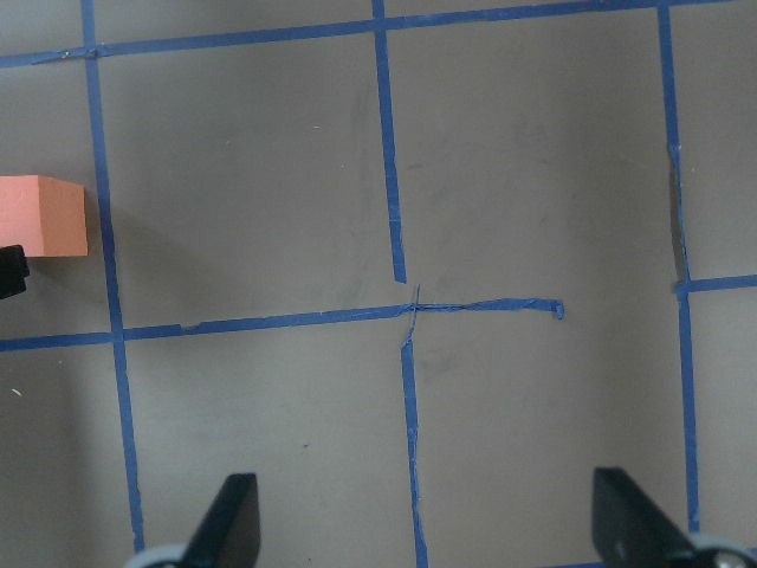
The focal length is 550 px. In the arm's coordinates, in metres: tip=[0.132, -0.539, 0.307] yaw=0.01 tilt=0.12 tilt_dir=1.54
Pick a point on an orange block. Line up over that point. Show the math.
Orange block: at (40, 207)
Spot straight below the gripper: (397, 360)
Error right in the image ≈ -0.259 m
Error up in the image ≈ 0.126 m
Image right, in the arm's axes = (cos(yaw), sin(yaw)) = (cos(0.01), sin(0.01)) = (1.000, 0.010)
Image up, in the arm's axes = (-sin(yaw), cos(yaw)) = (-0.010, 1.000)
Move = error right × image right + error up × image up = -0.259 × (1.000, 0.010) + 0.126 × (-0.010, 1.000) = (-0.260, 0.123) m
New position = tip + move = (0.132, -0.539) + (-0.260, 0.123) = (-0.128, -0.416) m
Length of the move = √((-0.260)² + 0.123²) = 0.288 m
Already lined up (within 0.02 m)? 0.288 ≥ 0.02, so no
